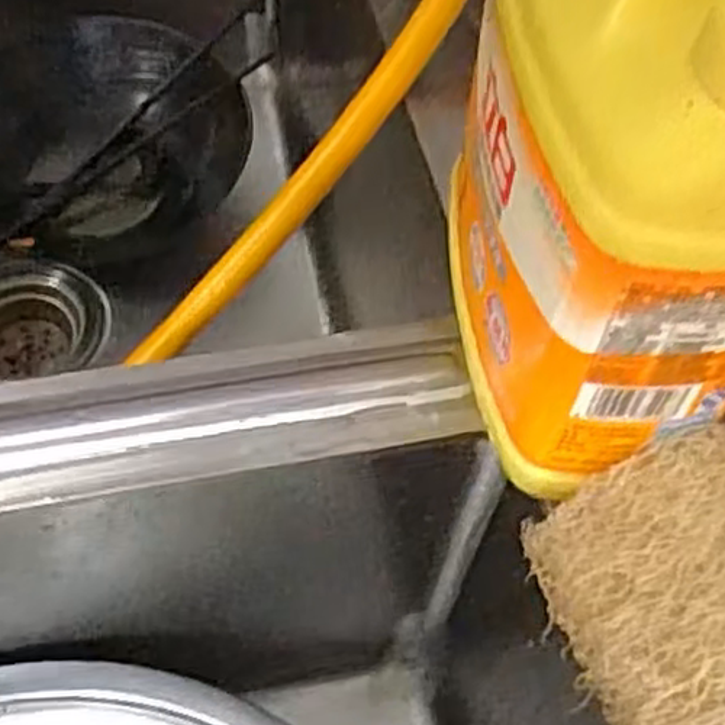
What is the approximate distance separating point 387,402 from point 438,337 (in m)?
0.04

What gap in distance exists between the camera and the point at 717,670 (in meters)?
0.27

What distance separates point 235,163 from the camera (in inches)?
28.47

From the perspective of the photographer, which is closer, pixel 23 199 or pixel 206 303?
pixel 206 303

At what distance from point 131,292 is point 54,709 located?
1.126ft

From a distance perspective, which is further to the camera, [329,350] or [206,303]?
[206,303]

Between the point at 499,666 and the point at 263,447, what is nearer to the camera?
the point at 263,447

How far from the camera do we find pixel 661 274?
0.733 ft

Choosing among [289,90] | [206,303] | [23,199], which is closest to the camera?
[206,303]

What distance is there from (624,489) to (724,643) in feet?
0.15

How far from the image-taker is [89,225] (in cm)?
71.5

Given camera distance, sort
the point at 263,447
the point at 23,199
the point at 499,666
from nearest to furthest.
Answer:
1. the point at 263,447
2. the point at 499,666
3. the point at 23,199

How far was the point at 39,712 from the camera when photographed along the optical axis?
452 mm

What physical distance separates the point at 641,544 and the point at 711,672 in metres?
0.04

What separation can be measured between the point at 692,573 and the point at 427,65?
0.27 meters

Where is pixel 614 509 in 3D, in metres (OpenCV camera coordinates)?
(0.072, 0.042, 0.293)

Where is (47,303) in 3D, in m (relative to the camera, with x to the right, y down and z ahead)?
(-0.227, -0.043, 0.708)

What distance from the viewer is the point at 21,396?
357mm

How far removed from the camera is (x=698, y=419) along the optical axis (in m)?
0.28

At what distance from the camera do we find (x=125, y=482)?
0.34 metres

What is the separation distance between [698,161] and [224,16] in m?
0.67

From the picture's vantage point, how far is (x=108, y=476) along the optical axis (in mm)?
342

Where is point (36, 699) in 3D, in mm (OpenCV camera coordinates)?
(-147, 151, 452)
